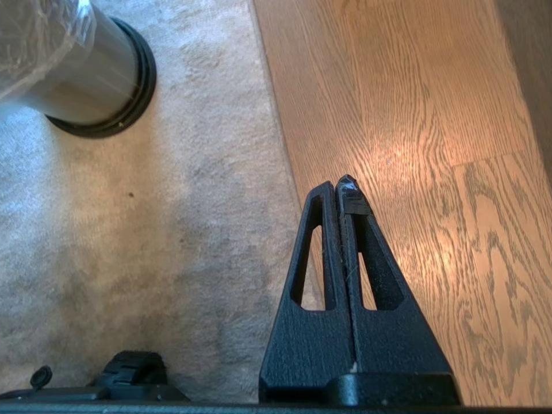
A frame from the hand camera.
Report the depth value at the spot at (189, 93). (in inches) Answer in JSON.
=> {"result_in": 27}
For this image, determine the depth of the spot at (284, 65). (in inches) Answer in JSON.
=> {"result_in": 26}
Please tell me the depth of the spot at (73, 252) as seen from the camera. (in inches) Answer in JSON.
=> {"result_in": 27}
How far does the spot at (194, 155) lie from the point of view of this shot in inches? Answer in JSON.
=> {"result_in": 27}
How far does the camera sit from the spot at (435, 78) in inches? Answer in JSON.
=> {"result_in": 25}
Where along the depth axis is the spot at (541, 206), counting from the camera in inches? Answer in JSON.
=> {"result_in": 23}
What is the direct line distance between the spot at (189, 93) and the spot at (332, 41) in inches? Answer in JSON.
=> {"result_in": 11}
Tell me the distance from the viewpoint to the spot at (332, 41). (in inches) Answer in JSON.
=> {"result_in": 26}
